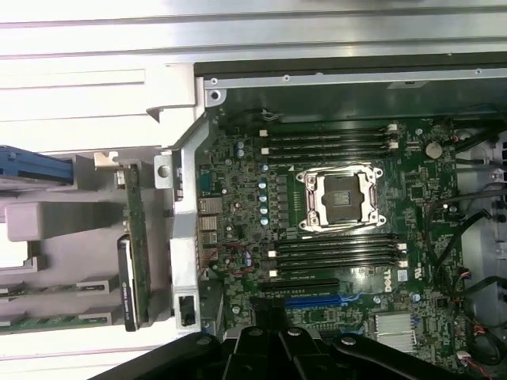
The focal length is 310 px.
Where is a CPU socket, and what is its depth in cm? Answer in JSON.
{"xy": [341, 191], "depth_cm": 36.1}
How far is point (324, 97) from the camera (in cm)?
25.7
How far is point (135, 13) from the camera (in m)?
0.38
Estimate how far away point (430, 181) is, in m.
0.37
